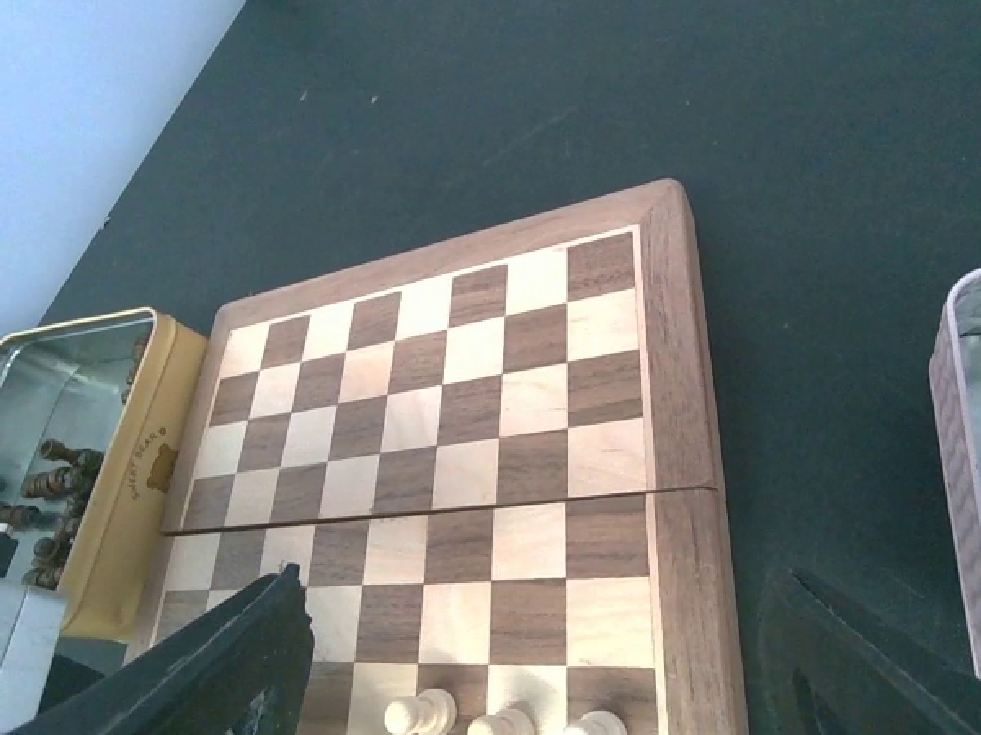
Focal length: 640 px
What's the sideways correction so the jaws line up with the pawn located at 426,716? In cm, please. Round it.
3 left
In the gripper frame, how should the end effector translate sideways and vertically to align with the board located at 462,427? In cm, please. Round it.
3 left / 7 down
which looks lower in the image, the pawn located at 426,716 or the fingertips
the pawn located at 426,716
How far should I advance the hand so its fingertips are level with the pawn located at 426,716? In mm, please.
74
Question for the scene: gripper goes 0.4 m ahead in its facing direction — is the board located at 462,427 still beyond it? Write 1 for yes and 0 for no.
0
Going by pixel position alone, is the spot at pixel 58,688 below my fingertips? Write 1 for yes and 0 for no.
1
